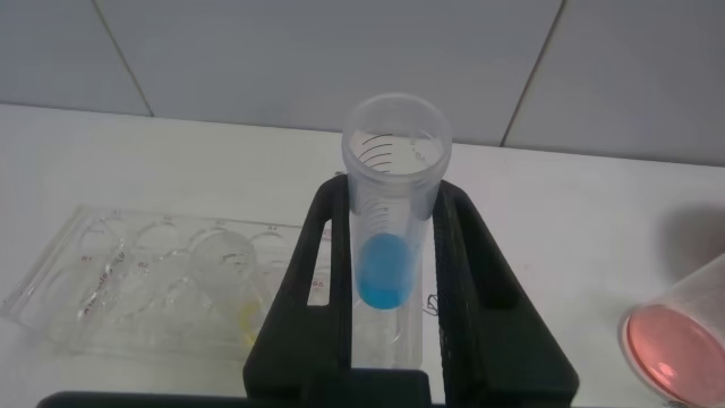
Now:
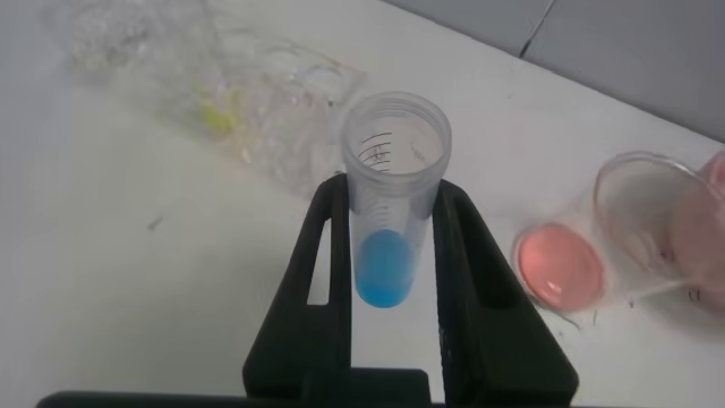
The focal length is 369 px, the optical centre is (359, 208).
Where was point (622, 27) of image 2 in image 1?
[592, 100]
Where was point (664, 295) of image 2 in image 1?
out of view
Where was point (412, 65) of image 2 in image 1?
hidden
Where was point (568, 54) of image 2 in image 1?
[547, 132]
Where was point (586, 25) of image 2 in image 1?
[558, 106]
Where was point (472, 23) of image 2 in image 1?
[449, 130]
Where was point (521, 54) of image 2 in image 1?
[502, 144]
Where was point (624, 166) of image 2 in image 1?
[650, 216]
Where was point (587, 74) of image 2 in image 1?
[568, 142]
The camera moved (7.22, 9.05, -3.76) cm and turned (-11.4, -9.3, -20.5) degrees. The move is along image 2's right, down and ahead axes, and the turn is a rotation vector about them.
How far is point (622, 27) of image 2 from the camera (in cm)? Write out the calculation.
Same point in image 1: (592, 100)
Lens distortion: small
Without the rotation = (592, 100) rotated by (11.4, 9.3, 20.5) degrees = (749, 117)
Parallax in x = 749 - 622 = 127 px
Pixels from centre = 749 - 359 = 390 px
Depth = (focal length * move right - pixels from centre * move ahead) / parallax = (369 * 7.22 - 390 * (-3.76)) / 127 = (2664.18 - (-1466.4)) / 127 = 4130.58 / 127 = 32.5 cm
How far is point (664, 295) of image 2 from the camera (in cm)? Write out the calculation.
Same point in image 1: out of view, so can't triangulate
Depth: about 28.9 cm
